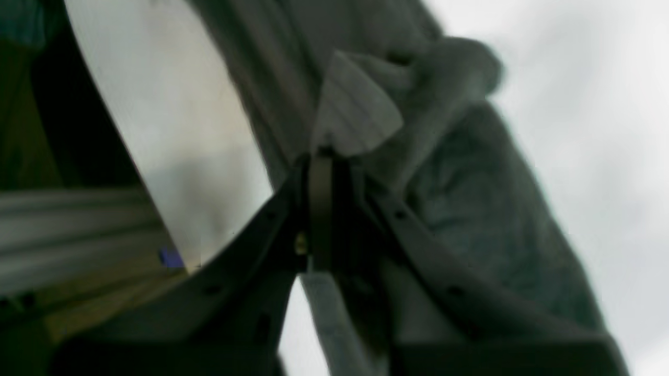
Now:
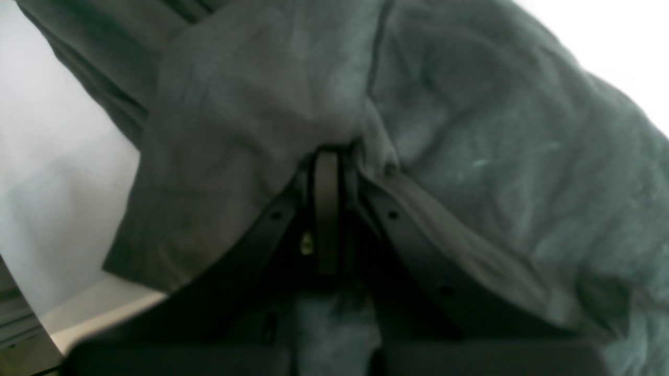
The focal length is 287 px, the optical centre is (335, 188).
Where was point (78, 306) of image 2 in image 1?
[188, 251]
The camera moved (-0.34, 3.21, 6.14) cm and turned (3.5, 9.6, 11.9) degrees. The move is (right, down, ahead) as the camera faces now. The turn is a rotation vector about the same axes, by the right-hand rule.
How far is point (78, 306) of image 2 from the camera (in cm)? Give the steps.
Same point in image 1: (188, 251)
Lens distortion: small
Without the rotation = (188, 251) rotated by (-3.5, -9.6, -11.9) degrees = (139, 316)
Parallax in x = 139 - 78 = 61 px
Pixels from centre = 139 - 335 = -196 px
Depth = (focal length * move right - pixels from centre * move ahead) / parallax = (287 * (-0.34) - (-196) * 6.14) / 61 = (-97.58 - (-1203.44)) / 61 = 1105.86 / 61 = 18.1 cm
